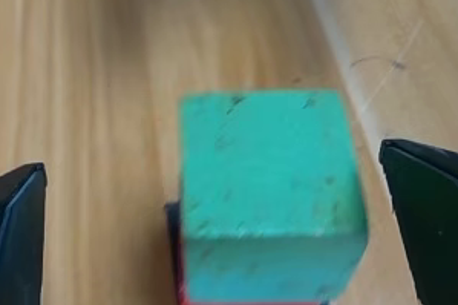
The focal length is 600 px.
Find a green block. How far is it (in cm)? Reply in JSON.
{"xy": [274, 233], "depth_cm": 13.2}
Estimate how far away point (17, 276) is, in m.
0.10
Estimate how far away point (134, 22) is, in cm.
28.8
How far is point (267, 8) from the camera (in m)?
0.29
